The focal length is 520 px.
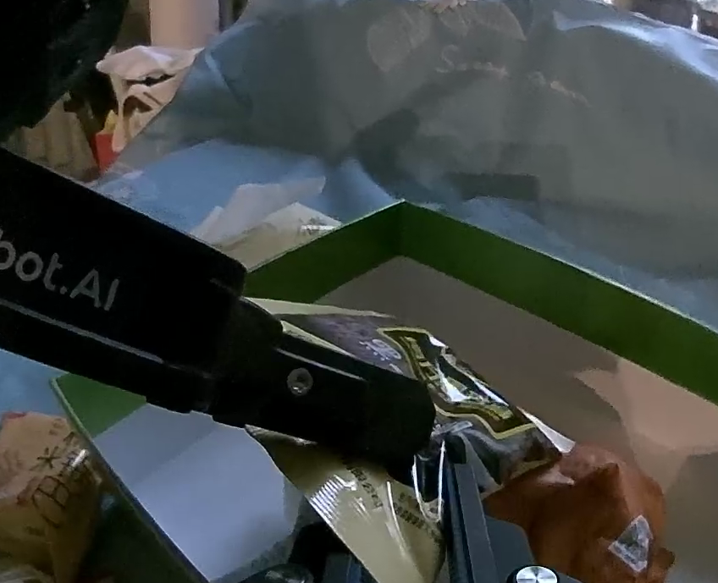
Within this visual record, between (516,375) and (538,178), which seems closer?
(516,375)

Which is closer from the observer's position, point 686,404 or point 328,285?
point 686,404

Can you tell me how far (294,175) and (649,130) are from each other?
0.324 m

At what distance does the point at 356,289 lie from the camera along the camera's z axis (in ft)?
0.908

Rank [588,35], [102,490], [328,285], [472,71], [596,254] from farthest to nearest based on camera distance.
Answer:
[472,71], [588,35], [596,254], [328,285], [102,490]

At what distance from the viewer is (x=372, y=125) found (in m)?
0.531

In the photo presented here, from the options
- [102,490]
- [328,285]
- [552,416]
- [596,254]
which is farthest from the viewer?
[596,254]

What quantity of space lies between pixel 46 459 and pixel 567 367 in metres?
0.243

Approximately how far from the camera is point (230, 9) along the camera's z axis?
1159 millimetres

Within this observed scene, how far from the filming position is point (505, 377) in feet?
0.837

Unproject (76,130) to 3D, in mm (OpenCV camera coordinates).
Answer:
(-1008, -587, 1612)

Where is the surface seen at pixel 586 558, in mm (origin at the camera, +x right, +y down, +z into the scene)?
(68, 80, 133)

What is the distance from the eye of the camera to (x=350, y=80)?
0.549m

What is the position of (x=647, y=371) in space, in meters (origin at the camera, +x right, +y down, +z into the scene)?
(0.131, 0.034, 0.212)

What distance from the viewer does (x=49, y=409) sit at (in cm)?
23.9

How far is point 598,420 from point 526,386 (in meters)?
0.041

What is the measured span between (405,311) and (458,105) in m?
0.282

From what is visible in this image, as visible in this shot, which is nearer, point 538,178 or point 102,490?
point 102,490

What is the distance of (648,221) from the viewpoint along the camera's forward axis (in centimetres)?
39.4

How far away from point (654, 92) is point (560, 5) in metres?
0.139

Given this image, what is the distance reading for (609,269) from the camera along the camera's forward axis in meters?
0.356

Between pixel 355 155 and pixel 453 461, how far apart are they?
43.5 centimetres

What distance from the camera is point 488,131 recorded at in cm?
46.6
